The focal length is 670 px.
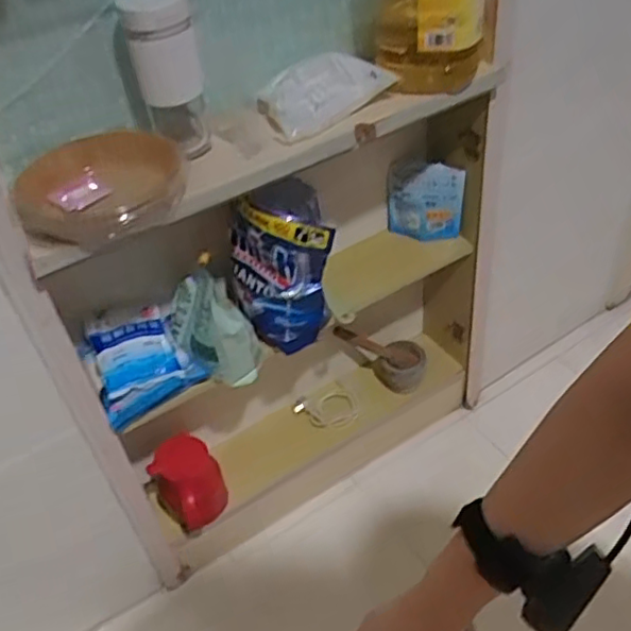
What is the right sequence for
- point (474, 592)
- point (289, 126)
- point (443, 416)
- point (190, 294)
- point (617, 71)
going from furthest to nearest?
point (443, 416) > point (617, 71) > point (190, 294) > point (289, 126) > point (474, 592)

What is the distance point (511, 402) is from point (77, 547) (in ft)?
3.126

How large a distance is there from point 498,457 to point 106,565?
0.828 meters

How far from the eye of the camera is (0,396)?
35.35 inches

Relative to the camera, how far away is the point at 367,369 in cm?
146.2

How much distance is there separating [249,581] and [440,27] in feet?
3.399

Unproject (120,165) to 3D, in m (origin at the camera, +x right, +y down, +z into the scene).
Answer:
(-0.239, -0.184, 0.821)

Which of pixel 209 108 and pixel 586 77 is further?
pixel 586 77

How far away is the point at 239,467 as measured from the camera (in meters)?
1.324

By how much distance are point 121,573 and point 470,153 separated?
0.985 m

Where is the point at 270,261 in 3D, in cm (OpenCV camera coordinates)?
(-6.5, -7.7, 95.9)

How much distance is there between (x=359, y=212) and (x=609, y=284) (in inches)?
28.46

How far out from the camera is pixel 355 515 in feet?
4.578

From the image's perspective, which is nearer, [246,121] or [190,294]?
[246,121]

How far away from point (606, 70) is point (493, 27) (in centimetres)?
31.8

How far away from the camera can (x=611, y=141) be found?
125.3cm

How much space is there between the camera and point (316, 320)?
1.055 meters

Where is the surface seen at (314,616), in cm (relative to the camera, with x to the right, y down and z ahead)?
(-0.1, 57.7, 128.3)

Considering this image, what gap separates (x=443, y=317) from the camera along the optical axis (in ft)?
4.652

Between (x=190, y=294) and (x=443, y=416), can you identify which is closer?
(x=190, y=294)

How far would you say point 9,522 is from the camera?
3.398 ft

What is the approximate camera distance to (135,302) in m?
1.019

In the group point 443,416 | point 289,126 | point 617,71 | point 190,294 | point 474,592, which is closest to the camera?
point 474,592
